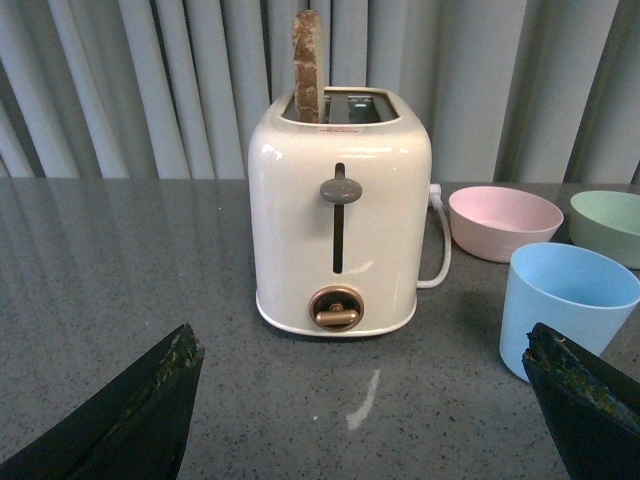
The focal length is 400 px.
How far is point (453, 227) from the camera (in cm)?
43.9
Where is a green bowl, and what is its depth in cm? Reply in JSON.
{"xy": [603, 209], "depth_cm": 48.0}
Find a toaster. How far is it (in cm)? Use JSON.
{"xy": [338, 185], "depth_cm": 23.3}
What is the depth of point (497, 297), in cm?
37.0
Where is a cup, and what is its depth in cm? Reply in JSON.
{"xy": [567, 287], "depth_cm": 29.5}
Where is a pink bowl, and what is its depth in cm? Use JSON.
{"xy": [478, 224], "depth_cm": 40.1}
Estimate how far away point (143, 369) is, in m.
0.080
